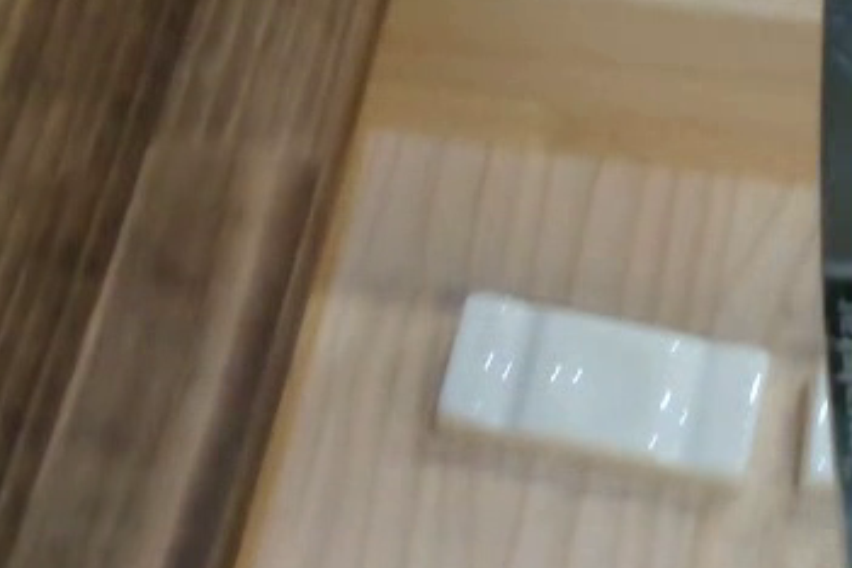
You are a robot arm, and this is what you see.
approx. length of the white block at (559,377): 10.2 centimetres
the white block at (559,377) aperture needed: 4.6 centimetres
